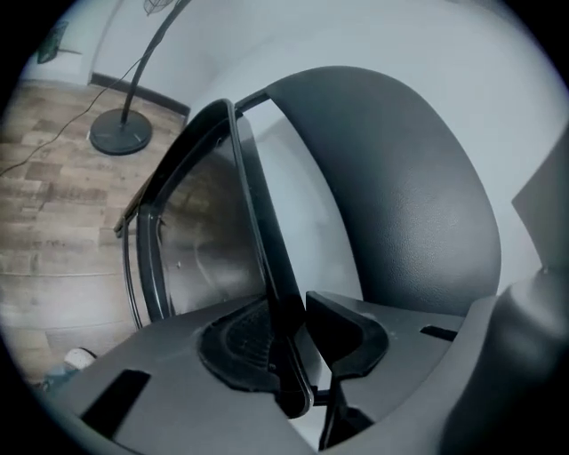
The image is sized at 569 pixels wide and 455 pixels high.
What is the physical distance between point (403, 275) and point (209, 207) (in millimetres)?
243

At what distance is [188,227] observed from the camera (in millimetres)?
157

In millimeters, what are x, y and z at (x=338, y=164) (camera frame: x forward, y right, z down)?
(146, 61, -74)

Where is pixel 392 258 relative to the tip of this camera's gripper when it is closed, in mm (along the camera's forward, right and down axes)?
(19, 112, -18)

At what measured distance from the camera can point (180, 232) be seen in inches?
6.39

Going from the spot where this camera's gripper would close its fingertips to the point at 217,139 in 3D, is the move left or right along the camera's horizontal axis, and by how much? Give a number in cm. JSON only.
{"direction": "left", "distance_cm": 9.7}

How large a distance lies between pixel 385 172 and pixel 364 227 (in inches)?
2.70

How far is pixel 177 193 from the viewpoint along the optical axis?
6.52 inches

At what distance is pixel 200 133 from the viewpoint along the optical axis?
14.6cm

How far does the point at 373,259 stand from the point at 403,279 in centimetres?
4.4

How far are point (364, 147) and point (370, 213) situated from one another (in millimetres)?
79

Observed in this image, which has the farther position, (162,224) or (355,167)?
(162,224)

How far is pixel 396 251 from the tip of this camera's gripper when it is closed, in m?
0.121

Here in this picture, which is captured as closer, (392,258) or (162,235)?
(392,258)

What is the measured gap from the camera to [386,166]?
126mm

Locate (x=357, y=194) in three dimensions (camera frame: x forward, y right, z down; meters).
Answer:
(0.141, 0.081, -0.038)

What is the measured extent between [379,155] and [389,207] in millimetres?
62

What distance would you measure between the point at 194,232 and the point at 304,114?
0.703ft

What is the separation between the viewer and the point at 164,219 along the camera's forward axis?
18.0 centimetres

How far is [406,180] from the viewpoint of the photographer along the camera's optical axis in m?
0.119

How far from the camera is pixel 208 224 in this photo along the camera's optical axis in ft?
0.482

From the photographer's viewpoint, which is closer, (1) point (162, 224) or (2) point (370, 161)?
(2) point (370, 161)

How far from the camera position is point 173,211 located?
0.169 meters

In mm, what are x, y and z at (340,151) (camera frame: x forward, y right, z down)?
(142, 63, -90)
